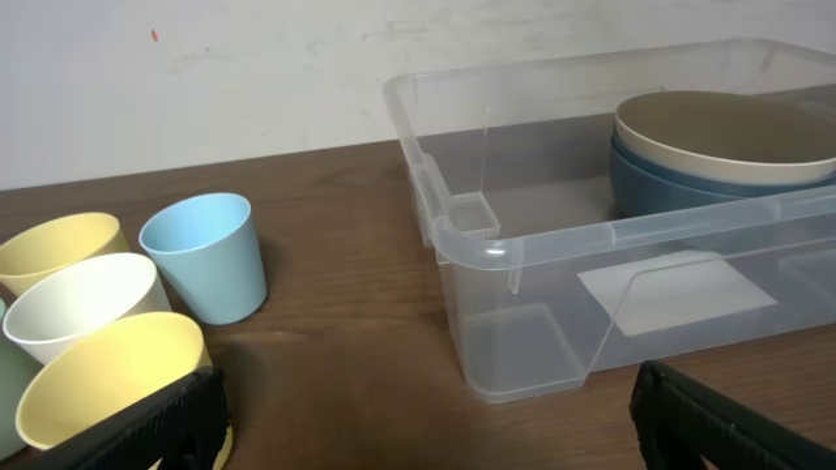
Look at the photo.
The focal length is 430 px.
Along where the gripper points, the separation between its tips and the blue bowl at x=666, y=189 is 9.5 inches.
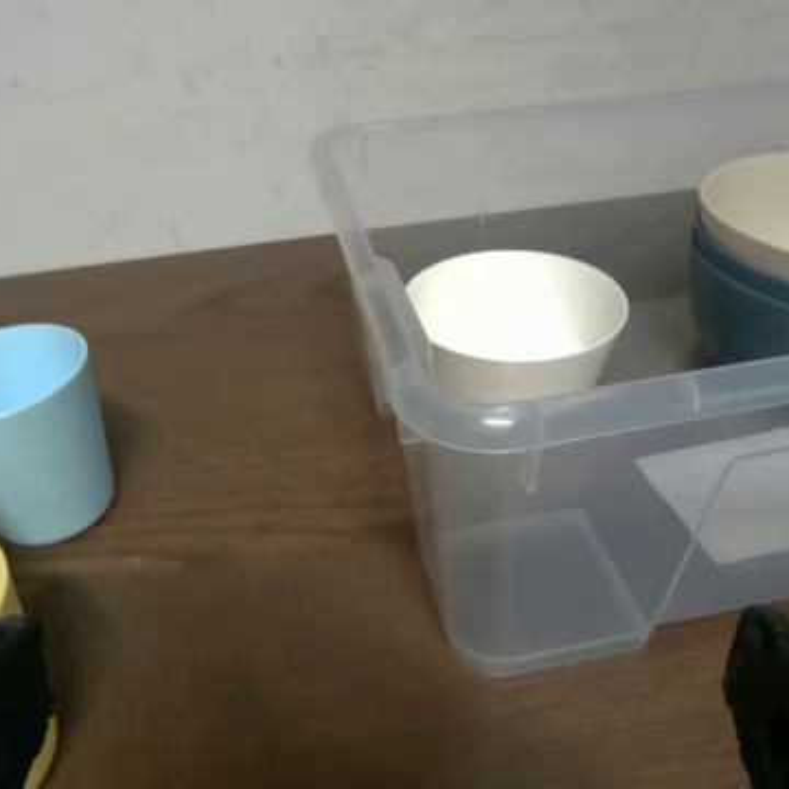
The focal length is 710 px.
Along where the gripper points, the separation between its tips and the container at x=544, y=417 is 3.5 inches.
